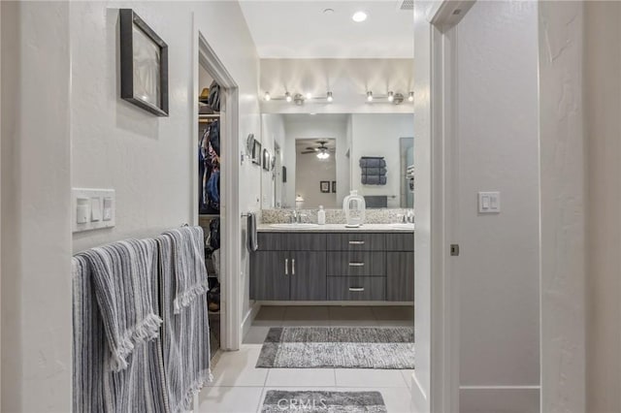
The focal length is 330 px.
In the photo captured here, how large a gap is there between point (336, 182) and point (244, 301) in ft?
5.15

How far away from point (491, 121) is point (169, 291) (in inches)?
68.0

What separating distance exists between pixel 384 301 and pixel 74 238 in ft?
8.23

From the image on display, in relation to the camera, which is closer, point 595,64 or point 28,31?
point 28,31

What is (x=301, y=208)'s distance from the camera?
3602 mm

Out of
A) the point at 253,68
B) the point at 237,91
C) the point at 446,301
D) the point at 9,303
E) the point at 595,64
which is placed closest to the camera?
the point at 9,303

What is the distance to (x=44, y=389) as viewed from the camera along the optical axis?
0.42 meters

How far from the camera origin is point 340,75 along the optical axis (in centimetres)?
354

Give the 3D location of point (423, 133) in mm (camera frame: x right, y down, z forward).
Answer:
(563, -365, 1657)

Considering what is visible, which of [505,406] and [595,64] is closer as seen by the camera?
[595,64]

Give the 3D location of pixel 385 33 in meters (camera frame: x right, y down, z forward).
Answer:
(0.67, -1.55, 2.98)

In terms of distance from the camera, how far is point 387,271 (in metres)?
2.89

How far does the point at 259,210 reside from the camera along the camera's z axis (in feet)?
11.1

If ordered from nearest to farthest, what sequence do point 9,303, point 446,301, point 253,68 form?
point 9,303, point 446,301, point 253,68

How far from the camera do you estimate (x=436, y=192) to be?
4.97 ft

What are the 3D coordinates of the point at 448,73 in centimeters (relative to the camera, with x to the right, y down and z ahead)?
(62, -60, 150)

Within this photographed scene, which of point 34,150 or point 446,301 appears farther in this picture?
point 446,301

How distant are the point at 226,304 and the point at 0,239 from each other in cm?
214

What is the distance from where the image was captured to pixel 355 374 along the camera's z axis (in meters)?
2.11

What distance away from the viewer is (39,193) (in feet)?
1.37

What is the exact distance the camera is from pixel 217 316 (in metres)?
2.95

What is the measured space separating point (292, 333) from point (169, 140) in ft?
6.35

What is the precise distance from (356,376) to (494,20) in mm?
2183
